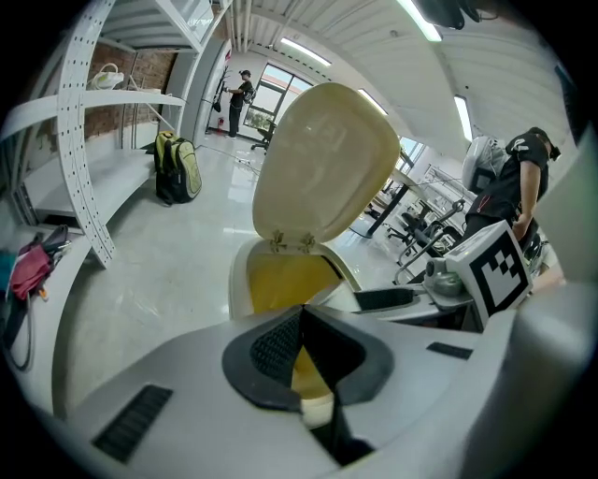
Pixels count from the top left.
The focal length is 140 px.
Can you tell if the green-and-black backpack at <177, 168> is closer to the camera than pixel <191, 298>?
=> no
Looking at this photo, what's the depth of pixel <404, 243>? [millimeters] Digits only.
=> 2054
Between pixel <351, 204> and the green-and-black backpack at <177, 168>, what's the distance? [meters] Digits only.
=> 0.895
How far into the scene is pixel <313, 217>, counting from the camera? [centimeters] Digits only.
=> 23.6
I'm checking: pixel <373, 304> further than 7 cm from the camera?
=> yes
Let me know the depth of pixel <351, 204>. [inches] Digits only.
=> 9.2
